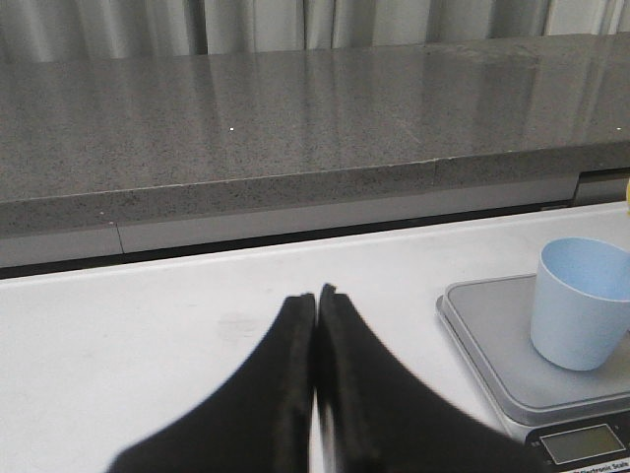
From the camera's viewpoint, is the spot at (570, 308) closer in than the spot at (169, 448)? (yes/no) no
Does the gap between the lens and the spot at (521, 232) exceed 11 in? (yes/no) yes
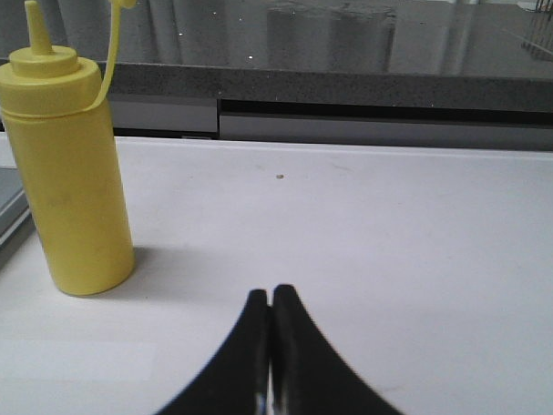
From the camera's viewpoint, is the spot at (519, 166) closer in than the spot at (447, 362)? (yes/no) no
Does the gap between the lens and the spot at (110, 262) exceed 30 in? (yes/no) no
